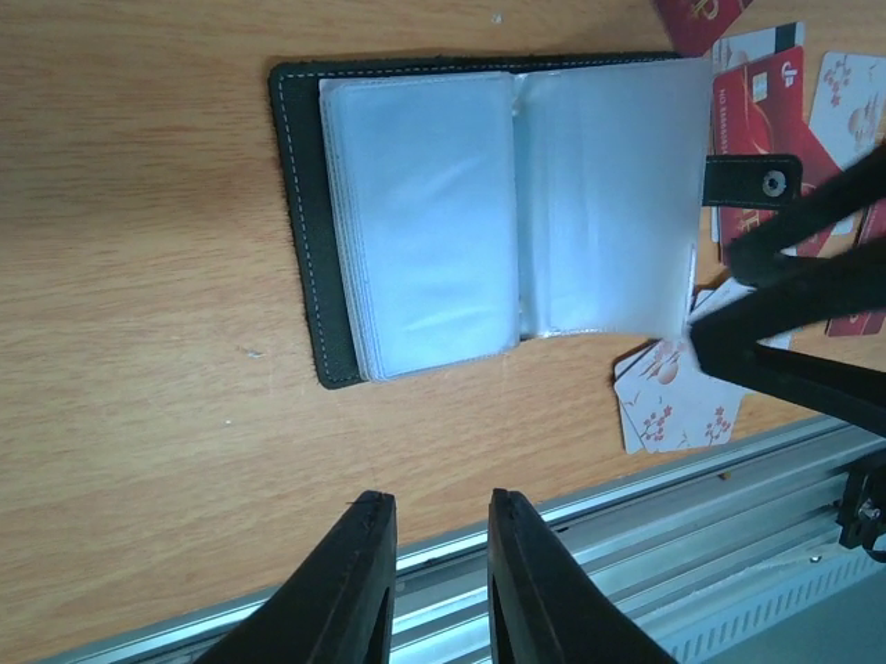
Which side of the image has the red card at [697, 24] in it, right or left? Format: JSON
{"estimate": "right"}
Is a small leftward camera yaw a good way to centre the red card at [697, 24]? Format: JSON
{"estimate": "no"}
